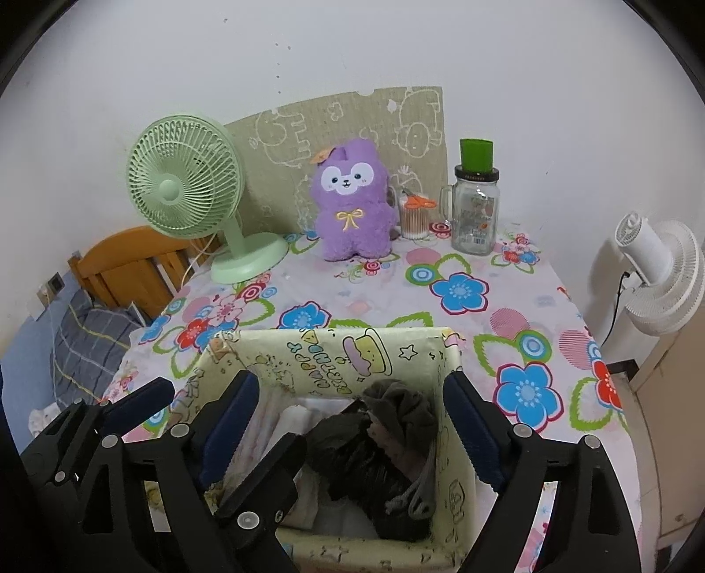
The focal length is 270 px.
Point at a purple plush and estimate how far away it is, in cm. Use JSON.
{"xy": [356, 219], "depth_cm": 41.9}
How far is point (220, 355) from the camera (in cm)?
20.7
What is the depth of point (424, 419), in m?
0.164
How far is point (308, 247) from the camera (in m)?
0.525
